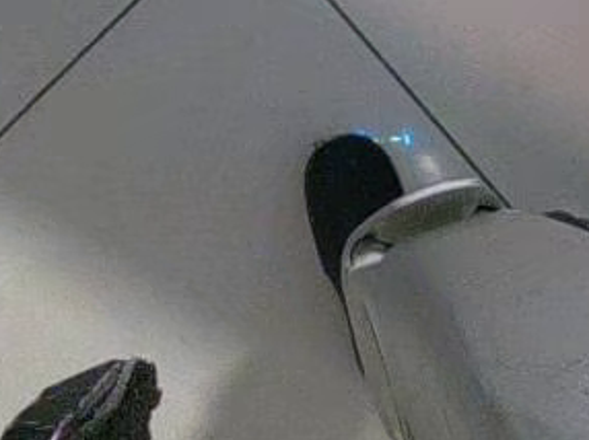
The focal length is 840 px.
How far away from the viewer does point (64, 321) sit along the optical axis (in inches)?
24.73

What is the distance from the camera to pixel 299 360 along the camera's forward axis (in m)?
0.63

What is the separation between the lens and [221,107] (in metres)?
0.61

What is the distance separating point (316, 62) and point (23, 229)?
0.25m

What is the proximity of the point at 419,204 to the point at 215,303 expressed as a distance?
0.856ft

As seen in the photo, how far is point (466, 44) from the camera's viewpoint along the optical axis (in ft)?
1.99

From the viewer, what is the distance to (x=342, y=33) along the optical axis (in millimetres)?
610

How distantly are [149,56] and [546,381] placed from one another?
1.656 ft

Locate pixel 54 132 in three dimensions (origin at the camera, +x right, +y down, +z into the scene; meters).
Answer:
(-0.175, -0.064, 0.608)

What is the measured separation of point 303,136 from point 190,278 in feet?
0.44

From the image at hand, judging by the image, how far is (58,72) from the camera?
60.3 centimetres

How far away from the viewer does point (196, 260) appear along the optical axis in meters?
0.62

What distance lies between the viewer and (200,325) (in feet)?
2.06

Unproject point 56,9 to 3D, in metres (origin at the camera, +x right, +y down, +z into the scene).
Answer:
(-0.169, -0.150, 0.594)

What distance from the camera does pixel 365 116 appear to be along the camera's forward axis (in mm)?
616

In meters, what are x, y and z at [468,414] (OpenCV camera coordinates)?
(0.032, 0.035, 0.153)

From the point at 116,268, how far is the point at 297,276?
13.6cm

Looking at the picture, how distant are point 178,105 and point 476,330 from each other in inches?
18.40
